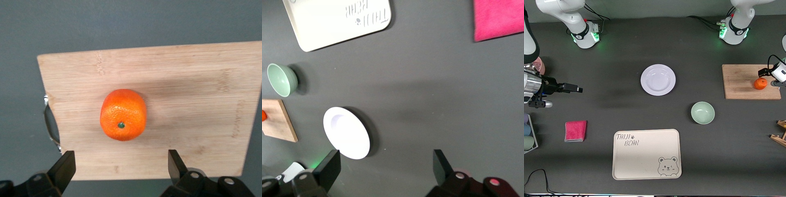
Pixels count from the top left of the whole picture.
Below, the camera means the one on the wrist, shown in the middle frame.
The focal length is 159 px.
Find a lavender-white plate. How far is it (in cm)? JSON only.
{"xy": [347, 132], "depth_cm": 62.0}
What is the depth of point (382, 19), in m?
0.401
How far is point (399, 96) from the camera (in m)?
0.465
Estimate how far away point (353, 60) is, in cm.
49.3
